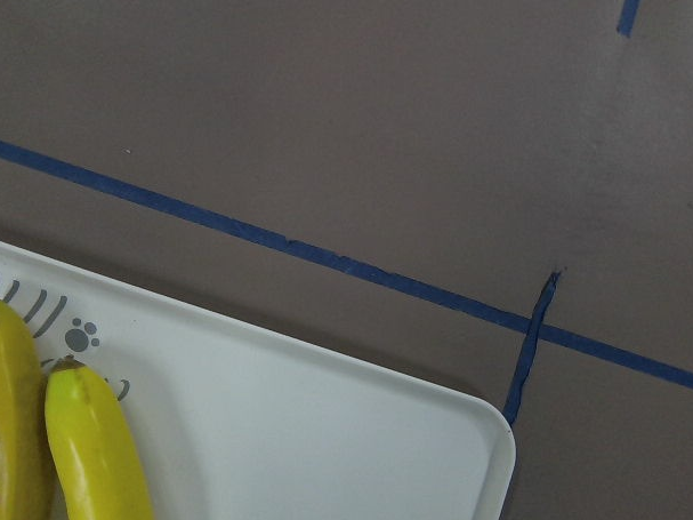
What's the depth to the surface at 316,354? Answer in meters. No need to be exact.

The camera is 0.32 meters from the surface at 316,354.

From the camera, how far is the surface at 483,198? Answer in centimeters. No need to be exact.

About 34 centimeters.

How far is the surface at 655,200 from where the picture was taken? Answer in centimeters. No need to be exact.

Estimated at 35 centimeters.

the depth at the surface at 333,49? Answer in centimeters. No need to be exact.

Close to 34 centimeters.

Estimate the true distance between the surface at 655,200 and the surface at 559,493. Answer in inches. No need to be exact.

~8 inches

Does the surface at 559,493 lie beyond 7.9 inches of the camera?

yes

